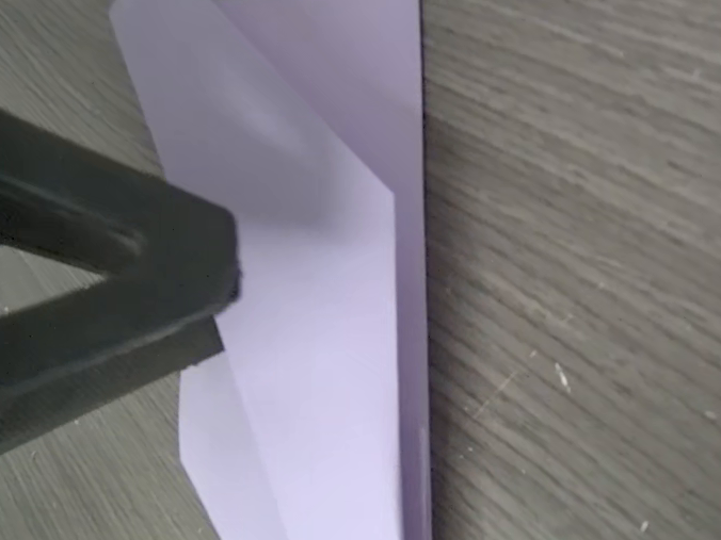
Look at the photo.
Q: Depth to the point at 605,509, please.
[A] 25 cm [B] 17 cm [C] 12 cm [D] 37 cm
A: C
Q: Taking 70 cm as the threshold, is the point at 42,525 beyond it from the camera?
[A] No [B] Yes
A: A
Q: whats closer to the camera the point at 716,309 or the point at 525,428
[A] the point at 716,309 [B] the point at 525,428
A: A
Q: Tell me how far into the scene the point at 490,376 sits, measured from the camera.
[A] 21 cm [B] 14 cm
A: B
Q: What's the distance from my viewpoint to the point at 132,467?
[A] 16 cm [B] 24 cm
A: B
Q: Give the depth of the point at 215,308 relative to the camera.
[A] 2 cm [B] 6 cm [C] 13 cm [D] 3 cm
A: C
